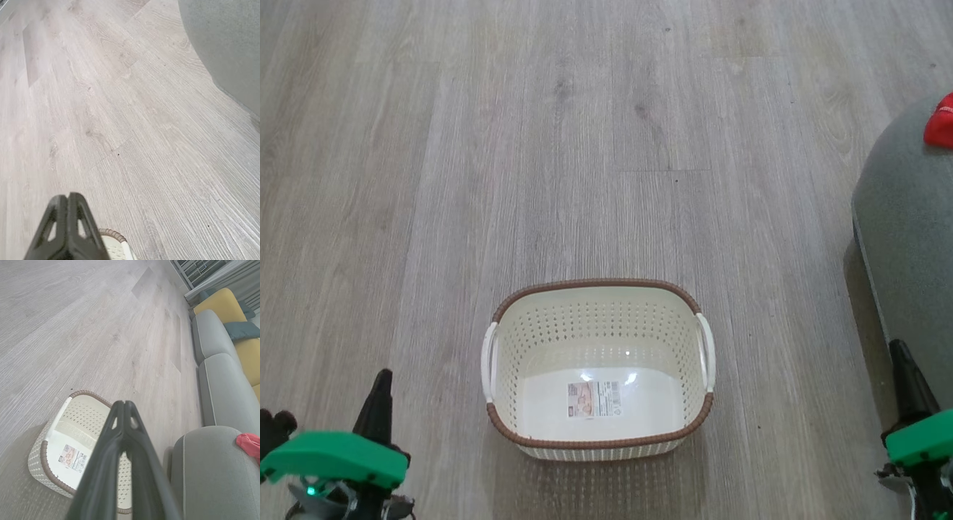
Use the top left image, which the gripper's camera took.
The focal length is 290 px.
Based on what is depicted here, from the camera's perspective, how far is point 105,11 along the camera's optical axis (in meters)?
1.538

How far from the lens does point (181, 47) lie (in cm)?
95.1

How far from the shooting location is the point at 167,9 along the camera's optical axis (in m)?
1.138

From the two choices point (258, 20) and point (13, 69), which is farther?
point (13, 69)

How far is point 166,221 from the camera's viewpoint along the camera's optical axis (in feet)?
2.022

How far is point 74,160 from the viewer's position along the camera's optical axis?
933mm

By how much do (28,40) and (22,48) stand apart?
7.8 centimetres

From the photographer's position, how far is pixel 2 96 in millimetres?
1861

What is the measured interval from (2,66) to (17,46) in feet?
0.719

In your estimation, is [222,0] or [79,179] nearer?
[222,0]

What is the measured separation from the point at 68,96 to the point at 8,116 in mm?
535

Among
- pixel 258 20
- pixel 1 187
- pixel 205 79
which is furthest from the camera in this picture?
pixel 1 187

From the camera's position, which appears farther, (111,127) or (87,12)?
(87,12)

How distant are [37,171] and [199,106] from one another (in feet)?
2.004

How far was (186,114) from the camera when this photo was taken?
2.522ft

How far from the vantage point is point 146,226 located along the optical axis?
2.077 feet

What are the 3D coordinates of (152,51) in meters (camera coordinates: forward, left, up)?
(1.036, -0.069, 0.258)

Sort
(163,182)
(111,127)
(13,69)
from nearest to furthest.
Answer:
(163,182) < (111,127) < (13,69)

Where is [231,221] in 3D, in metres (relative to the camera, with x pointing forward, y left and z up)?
(0.546, -0.175, -0.163)

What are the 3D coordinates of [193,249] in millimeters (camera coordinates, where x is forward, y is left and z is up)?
(549, -114, -219)

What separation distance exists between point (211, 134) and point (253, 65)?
0.345m

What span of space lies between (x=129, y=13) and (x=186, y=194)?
96.0 centimetres

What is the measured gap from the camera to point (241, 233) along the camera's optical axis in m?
0.525
